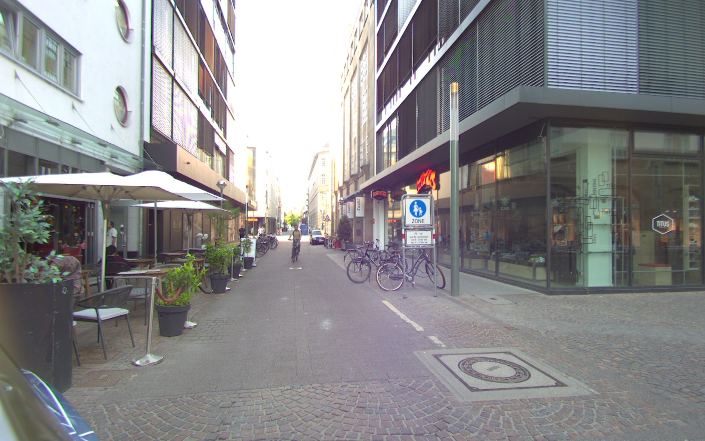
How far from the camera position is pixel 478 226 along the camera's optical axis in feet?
42.3

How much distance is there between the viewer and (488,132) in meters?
9.43

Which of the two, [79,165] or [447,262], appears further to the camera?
[447,262]

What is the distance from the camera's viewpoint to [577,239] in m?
8.58

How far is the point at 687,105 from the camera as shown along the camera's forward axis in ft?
25.0

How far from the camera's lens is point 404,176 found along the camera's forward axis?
56.8ft

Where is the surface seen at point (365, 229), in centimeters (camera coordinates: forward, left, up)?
(2667, -132, -73)

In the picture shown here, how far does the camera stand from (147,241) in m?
14.3

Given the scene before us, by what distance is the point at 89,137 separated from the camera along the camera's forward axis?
1036cm

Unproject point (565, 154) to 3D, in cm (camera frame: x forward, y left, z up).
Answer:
(984, -587, 169)

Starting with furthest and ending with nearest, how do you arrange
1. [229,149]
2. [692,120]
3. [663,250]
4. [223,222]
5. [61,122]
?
[229,149]
[223,222]
[663,250]
[61,122]
[692,120]

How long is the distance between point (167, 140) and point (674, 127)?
17.6m

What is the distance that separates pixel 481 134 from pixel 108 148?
11.0 m

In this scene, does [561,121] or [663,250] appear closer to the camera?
[561,121]

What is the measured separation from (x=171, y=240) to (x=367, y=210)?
13.7 m

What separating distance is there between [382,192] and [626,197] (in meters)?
13.4

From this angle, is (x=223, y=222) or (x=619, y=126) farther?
(x=223, y=222)

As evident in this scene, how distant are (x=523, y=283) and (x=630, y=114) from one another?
4.28 meters

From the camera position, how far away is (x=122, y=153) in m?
12.2

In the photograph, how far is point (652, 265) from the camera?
880cm

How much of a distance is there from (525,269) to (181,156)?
500 inches

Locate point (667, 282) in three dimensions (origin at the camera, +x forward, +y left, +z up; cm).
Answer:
(856, -748, -143)

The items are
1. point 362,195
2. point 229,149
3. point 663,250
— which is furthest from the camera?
point 229,149
